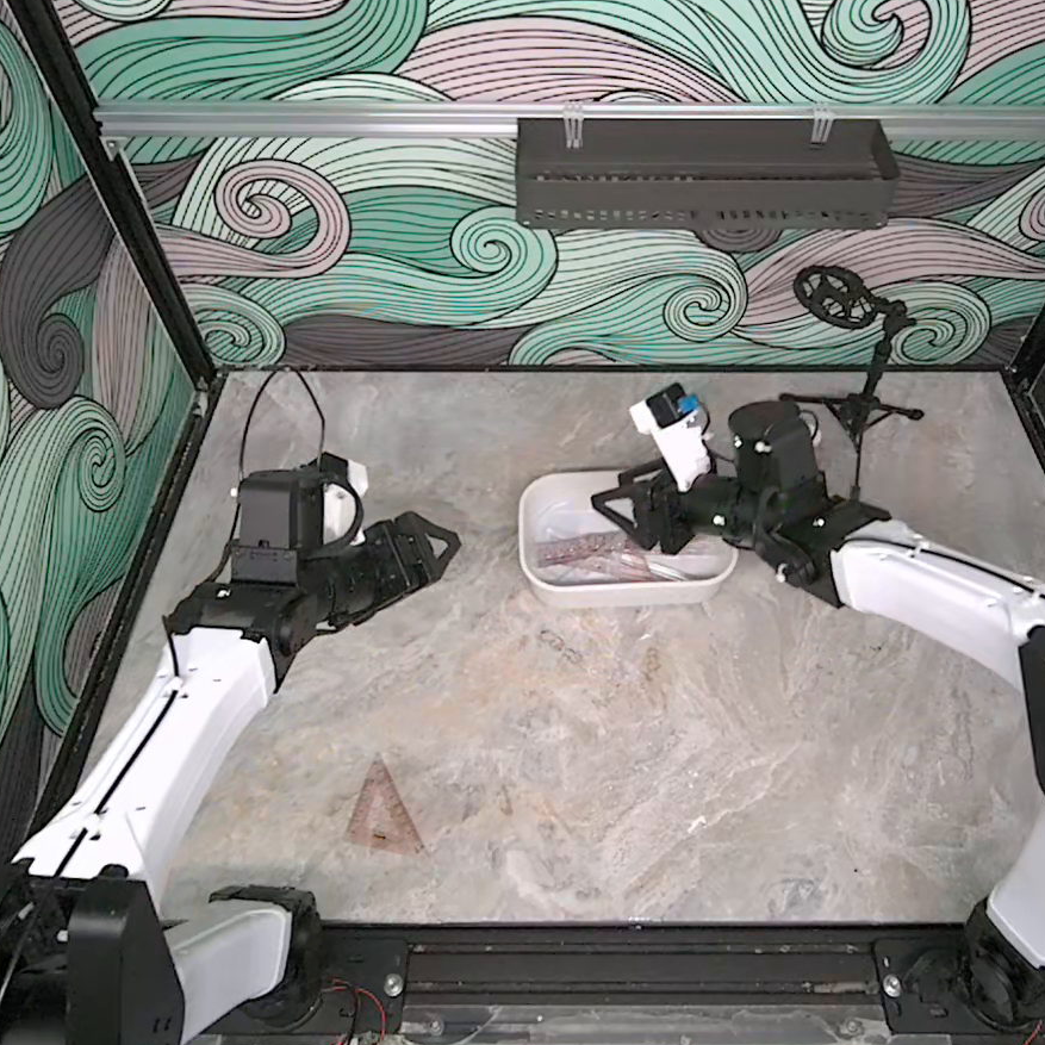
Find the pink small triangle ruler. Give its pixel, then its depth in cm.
(381, 815), 84.6 cm
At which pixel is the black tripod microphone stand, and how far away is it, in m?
(844, 298), 0.984 m
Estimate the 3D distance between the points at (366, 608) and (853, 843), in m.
0.515
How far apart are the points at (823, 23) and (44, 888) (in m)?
0.970
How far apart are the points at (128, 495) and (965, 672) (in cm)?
100.9
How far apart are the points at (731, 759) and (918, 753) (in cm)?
19.3
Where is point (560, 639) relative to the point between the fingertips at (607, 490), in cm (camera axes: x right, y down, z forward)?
-4.8, 17.2, 9.6
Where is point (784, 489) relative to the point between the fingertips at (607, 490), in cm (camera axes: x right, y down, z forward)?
13.8, -1.1, -16.8
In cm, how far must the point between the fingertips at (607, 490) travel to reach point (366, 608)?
26.3
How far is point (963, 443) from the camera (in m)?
1.156
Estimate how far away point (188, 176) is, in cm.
104.6
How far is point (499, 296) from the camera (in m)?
1.175
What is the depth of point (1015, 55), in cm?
93.5
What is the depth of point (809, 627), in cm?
98.1
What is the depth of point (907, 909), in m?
0.799
